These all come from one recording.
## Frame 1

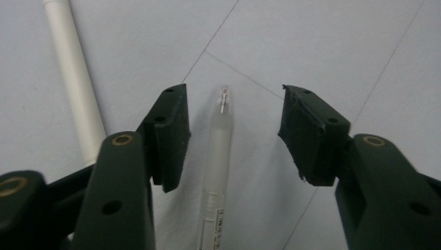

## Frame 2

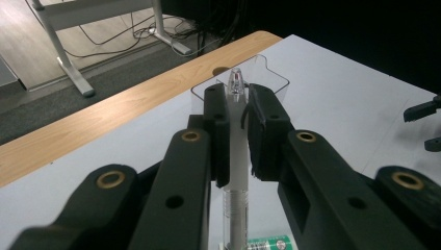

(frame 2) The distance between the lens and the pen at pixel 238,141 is 10.2 centimeters.
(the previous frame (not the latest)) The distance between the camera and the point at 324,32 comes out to 12.9 centimeters.
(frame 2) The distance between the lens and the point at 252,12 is 144.4 centimeters.
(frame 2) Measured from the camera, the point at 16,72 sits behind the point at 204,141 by 135.2 centimeters.
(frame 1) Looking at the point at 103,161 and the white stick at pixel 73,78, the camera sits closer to the point at 103,161.
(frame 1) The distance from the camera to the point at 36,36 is 13.1 centimeters.
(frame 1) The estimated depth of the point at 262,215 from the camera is 11.8 centimeters.
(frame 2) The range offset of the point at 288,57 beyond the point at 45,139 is 17.6 centimeters.
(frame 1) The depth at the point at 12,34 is 13.1 centimeters.
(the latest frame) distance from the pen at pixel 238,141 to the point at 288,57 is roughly 47.3 centimeters
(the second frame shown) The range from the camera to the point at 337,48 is 116.5 centimeters.
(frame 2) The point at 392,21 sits 94.7 centimeters from the camera.
